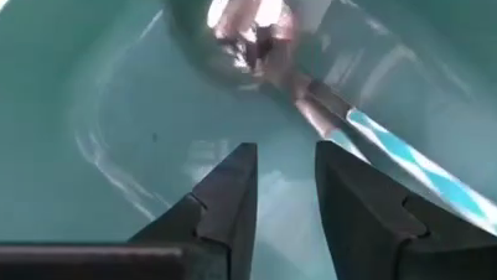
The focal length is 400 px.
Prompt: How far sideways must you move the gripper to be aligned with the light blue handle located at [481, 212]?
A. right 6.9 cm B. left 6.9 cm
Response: A

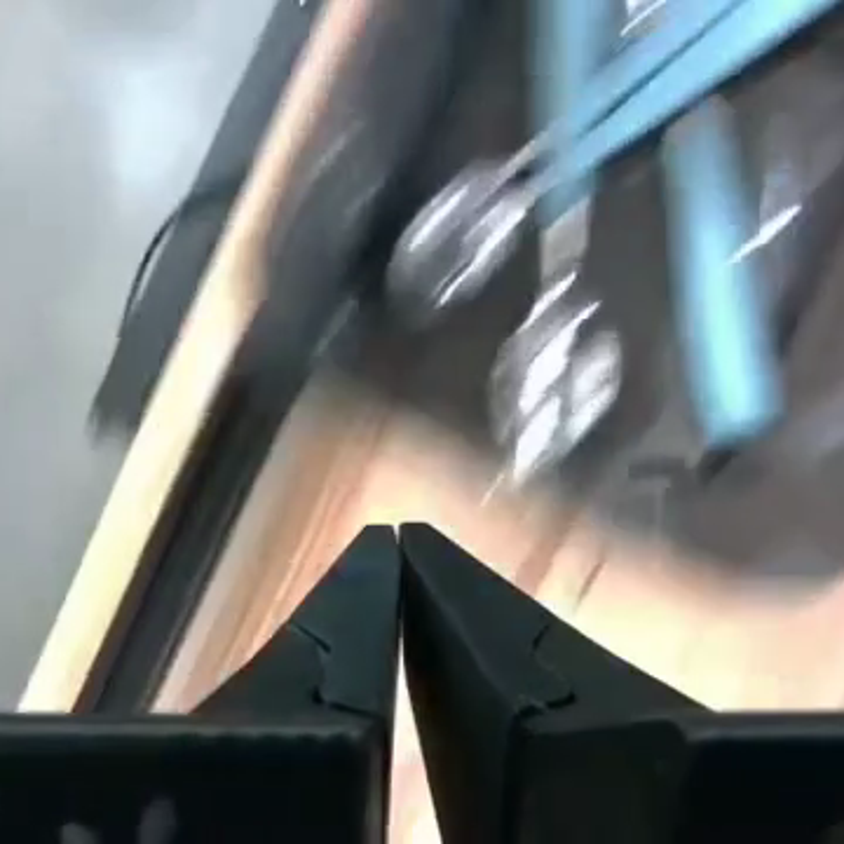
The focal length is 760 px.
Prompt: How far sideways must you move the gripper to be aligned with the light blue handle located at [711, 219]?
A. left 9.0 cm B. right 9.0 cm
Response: B

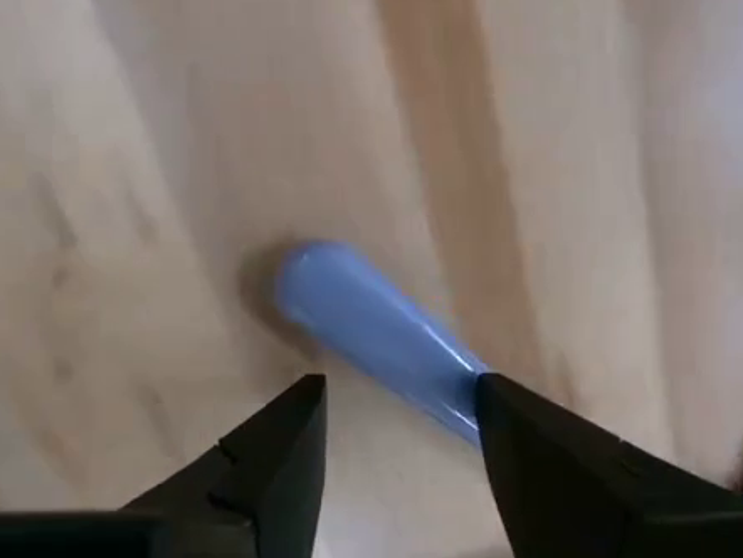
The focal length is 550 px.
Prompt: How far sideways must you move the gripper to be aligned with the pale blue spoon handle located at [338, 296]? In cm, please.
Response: Left 1.4 cm

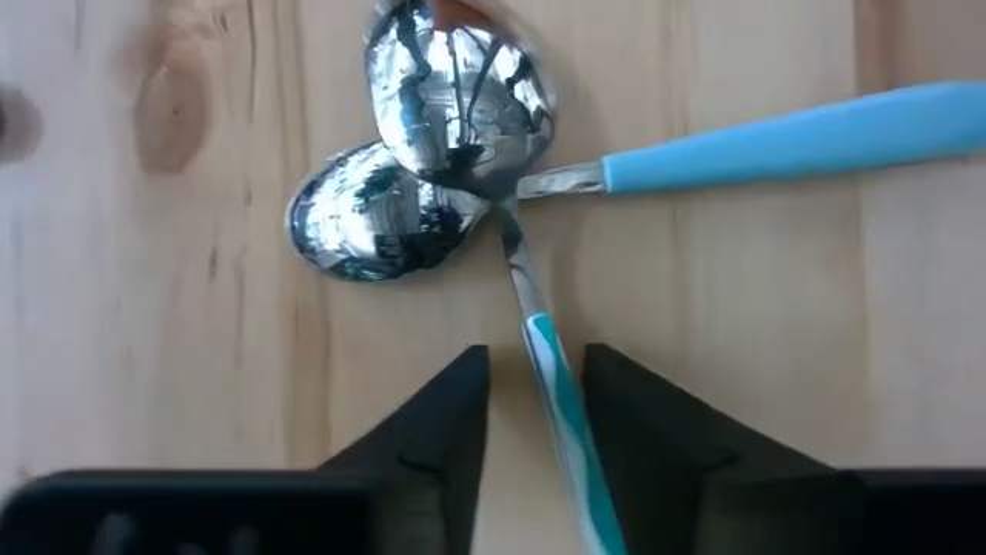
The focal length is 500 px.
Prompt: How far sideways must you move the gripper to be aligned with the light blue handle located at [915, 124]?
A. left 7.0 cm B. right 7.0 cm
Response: B

